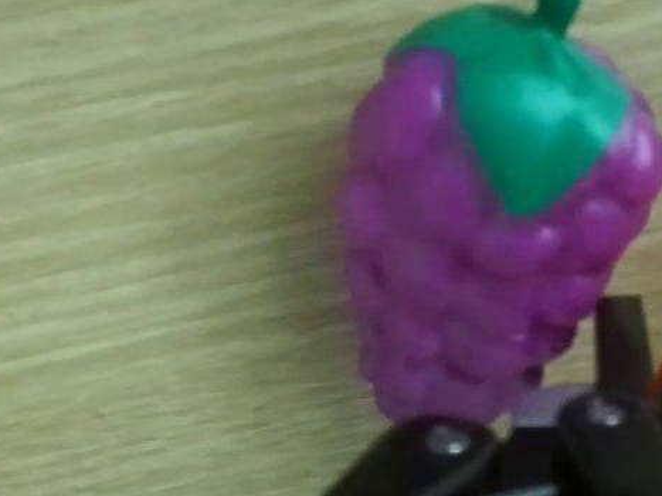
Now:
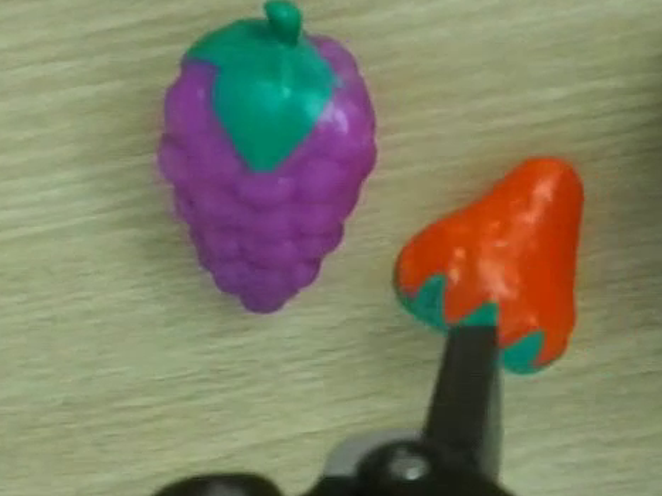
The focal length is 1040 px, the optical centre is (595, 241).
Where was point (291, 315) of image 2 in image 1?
hidden
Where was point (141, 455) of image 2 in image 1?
out of view
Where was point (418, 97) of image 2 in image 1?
out of view
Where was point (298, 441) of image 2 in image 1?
out of view
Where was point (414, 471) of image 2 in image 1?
on the gripper
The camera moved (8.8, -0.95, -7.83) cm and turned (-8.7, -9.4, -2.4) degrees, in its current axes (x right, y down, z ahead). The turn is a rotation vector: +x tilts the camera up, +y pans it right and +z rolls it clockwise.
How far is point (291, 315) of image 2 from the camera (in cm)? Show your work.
Match in image 1: hidden, so can't triangulate
Estimated depth ~ 27.8 cm
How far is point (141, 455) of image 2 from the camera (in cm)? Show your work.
Match in image 1: out of view, so can't triangulate
Estimated depth ~ 29.8 cm
